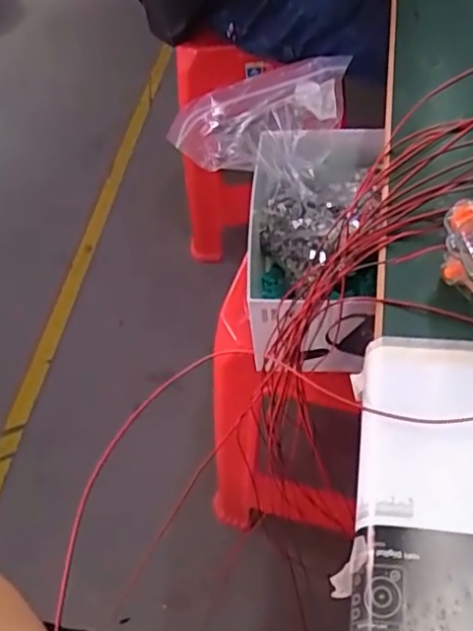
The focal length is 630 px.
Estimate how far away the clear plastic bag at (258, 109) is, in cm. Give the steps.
Endpoints: (167, 137), (347, 68)
Real size ≈ 19.8 cm
Size in pixels = √((347 − 167)² + (137 − 68)²) = 193 px
Distance from the camera = focal length × real size ÷ size in pixels = 630 × 19.8 ÷ 193 = 64.6 cm
